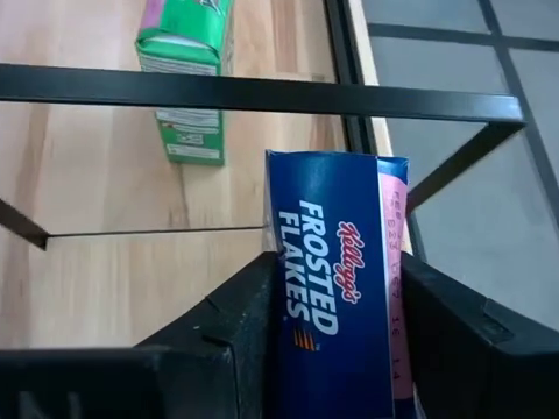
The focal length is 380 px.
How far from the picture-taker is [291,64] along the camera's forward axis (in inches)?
13.52

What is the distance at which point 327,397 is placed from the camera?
0.271 feet

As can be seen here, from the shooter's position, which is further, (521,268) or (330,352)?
(521,268)

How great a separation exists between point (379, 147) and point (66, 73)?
0.248 metres

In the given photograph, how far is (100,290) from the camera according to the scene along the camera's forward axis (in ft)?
0.699

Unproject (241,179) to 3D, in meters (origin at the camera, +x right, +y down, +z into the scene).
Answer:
(-0.028, -0.023, 0.296)

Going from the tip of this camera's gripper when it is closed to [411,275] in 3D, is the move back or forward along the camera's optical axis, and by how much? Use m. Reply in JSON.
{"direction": "back", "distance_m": 0.021}

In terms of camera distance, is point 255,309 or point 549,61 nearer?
point 255,309

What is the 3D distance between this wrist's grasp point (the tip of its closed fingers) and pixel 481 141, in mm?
83

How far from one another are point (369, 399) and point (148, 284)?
0.538 feet

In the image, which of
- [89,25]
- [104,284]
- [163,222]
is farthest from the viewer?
[89,25]

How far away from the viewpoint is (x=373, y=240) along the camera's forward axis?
90 millimetres

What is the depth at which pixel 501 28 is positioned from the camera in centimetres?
170.5

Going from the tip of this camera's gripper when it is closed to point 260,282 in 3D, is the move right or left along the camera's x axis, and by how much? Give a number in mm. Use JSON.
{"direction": "left", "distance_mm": 22}

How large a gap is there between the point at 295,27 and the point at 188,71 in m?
0.207

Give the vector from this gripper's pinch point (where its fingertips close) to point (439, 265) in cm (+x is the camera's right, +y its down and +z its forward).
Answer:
(51.7, 17.0, 113.0)

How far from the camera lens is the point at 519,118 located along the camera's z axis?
124 millimetres

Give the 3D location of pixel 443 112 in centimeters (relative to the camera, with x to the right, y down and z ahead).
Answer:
(5.3, -3.1, 11.9)

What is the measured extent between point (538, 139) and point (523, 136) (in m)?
0.073

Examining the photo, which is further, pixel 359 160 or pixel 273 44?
pixel 273 44

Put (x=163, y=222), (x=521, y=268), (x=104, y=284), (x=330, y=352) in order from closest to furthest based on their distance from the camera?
(x=330, y=352) < (x=104, y=284) < (x=163, y=222) < (x=521, y=268)

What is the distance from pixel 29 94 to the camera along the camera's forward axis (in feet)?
0.327

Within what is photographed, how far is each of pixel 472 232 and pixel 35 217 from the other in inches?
52.75

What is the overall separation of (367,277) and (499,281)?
1.392m

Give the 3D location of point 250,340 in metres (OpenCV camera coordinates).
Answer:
(-0.005, 0.025, 0.072)

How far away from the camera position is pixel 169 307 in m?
0.215

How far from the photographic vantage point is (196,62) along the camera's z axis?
0.617ft
